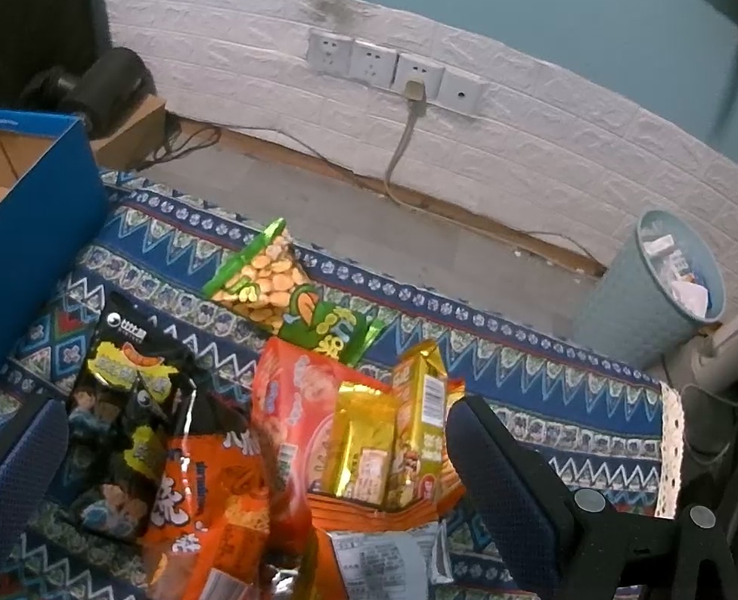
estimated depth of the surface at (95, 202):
0.36 metres
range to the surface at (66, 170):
0.31 metres
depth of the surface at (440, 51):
0.73 metres
